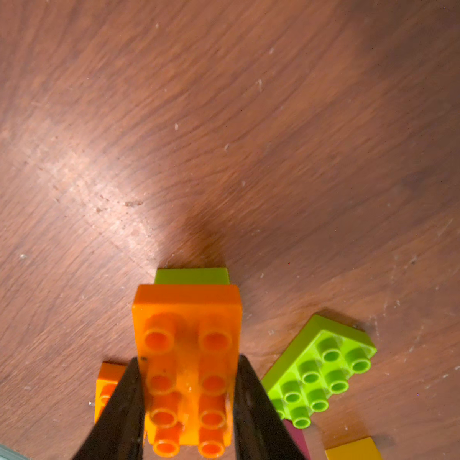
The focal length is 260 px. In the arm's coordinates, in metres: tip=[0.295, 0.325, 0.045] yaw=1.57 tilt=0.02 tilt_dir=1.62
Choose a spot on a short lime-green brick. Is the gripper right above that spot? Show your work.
Short lime-green brick: at (191, 276)
Spot straight below the gripper: (194, 373)
Gap right in the picture: about -0.001 m
Gap up in the picture: about 0.021 m
Picture right, in the arm's axes = (cos(yaw), sin(yaw)) = (cos(1.57), sin(1.57)) = (0.001, 1.000)
Picture up, in the arm's axes = (-sin(yaw), cos(yaw)) = (-1.000, 0.001)
Move = gap right * picture right + gap up * picture up = -0.001 * (0.001, 1.000) + 0.021 * (-1.000, 0.001) = (-0.021, -0.001) m
New position = tip + move = (0.295, 0.325) + (-0.021, -0.001) = (0.274, 0.324) m
Distance to move = sqrt((-0.021)^2 + (-0.001)^2) = 0.021 m
Lined up (within 0.02 m)? 0.021 >= 0.02, so no
